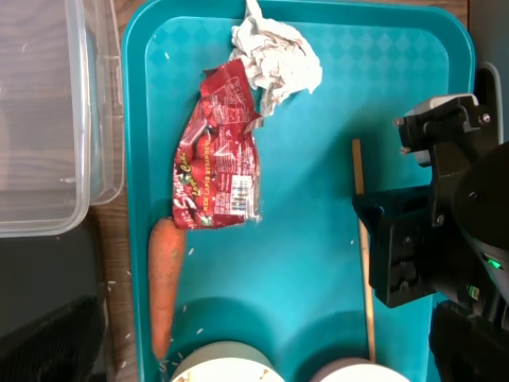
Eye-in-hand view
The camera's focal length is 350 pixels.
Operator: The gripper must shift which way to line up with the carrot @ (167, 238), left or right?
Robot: Looks like left.
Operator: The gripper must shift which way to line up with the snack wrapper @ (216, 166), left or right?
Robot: Looks like left.
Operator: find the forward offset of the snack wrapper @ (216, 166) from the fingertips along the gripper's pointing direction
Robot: Approximately 19.0 cm.
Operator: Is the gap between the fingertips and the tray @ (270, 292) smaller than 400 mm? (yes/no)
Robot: yes
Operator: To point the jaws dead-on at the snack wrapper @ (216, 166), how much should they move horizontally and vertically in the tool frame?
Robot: The gripper should go 4.2 cm to the left and 3.2 cm down.
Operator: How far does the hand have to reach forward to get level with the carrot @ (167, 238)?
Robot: Roughly 16.2 cm ahead of the tips.
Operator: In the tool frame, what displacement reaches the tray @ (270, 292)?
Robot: In the tool frame, the offset from the fingertips to the tray @ (270, 292) is 0.3 cm to the right, 15.5 cm down and 17.9 cm forward.
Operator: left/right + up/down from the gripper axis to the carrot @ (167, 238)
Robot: To center the carrot @ (167, 238) on the tool axis, the gripper moves 8.1 cm to the left and 8.3 cm down.
